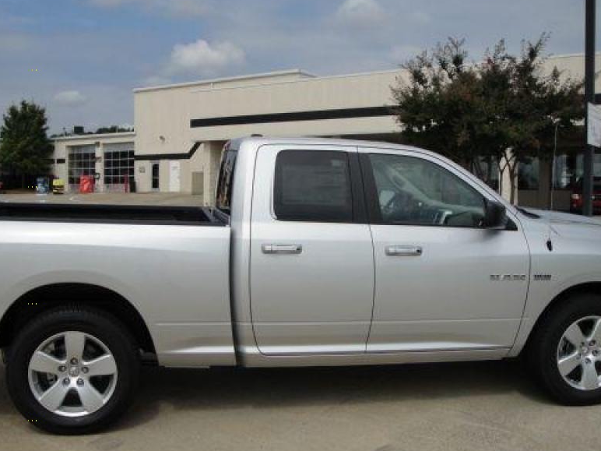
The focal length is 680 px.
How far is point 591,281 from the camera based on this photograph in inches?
193

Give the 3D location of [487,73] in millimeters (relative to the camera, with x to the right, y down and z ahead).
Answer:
(4356, -3540, 15892)

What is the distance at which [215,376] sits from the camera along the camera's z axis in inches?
220

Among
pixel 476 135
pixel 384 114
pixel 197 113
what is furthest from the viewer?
pixel 197 113

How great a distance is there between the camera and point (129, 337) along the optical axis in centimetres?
436

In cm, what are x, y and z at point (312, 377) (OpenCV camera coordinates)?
(10, 124, 554)

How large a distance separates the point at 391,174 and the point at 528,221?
106 centimetres

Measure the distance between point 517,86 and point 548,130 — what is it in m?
1.41

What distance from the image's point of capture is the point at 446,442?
4305mm

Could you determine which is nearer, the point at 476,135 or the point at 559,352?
the point at 559,352

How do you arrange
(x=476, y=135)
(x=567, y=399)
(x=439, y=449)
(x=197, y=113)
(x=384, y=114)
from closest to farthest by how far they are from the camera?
(x=439, y=449) < (x=567, y=399) < (x=476, y=135) < (x=384, y=114) < (x=197, y=113)

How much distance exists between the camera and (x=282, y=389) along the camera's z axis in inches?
207

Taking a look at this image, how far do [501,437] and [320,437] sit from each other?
3.79ft

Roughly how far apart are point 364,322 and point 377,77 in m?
29.4

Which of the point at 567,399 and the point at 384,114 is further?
the point at 384,114

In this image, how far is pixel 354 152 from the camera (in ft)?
15.6

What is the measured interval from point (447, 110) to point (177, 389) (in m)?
12.1

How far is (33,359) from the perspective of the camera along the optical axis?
4197 millimetres

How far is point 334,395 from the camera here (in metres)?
5.14

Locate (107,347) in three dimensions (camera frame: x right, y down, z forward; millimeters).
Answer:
(-1229, 780, 4278)

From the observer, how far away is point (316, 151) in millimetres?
4739

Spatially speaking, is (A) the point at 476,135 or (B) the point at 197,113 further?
(B) the point at 197,113

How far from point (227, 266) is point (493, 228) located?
1.87 metres
